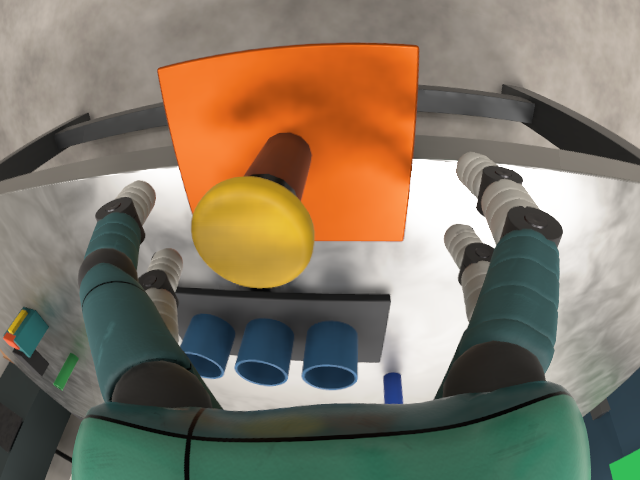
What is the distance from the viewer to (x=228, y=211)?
3.71 inches

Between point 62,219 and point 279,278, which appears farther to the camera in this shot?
point 62,219

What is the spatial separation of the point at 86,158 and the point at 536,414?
5.077 ft

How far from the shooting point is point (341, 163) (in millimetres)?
167

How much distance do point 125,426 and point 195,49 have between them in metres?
1.094

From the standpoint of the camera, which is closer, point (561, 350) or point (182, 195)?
point (182, 195)

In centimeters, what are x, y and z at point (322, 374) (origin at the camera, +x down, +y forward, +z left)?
(12.5, 27.1, -0.2)

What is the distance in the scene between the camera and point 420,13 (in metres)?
0.722

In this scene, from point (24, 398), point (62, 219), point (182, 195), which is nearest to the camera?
point (182, 195)

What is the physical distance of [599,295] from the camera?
24.6cm

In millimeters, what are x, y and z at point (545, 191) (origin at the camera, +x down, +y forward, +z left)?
(-36, 185, -166)

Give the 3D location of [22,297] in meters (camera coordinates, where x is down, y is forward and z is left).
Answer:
(0.097, 0.348, 0.502)

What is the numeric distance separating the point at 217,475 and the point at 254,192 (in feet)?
0.252

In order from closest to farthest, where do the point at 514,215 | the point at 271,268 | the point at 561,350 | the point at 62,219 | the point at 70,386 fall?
the point at 514,215 → the point at 271,268 → the point at 62,219 → the point at 561,350 → the point at 70,386

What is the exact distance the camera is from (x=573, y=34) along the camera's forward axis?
64.5cm

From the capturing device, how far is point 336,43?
12.9cm

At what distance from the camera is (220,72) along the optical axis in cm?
13.9

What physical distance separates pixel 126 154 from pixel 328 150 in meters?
0.198

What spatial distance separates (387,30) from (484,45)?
316mm

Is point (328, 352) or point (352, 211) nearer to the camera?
point (352, 211)

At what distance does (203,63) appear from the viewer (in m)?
0.136

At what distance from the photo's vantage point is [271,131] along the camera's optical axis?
159mm

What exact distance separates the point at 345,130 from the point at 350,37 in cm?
84.4
